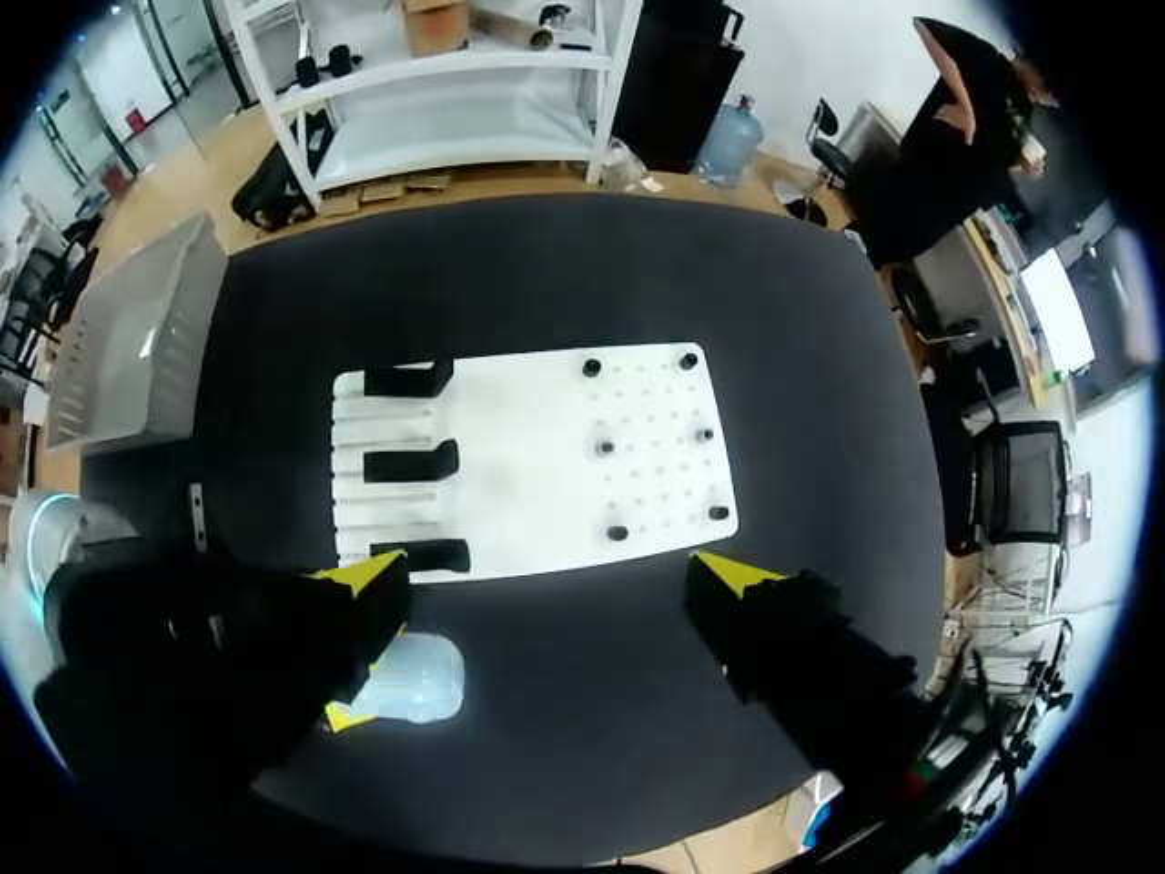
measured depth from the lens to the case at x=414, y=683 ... 9.4 cm
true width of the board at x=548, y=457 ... 15.7 cm
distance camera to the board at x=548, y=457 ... 26.6 cm
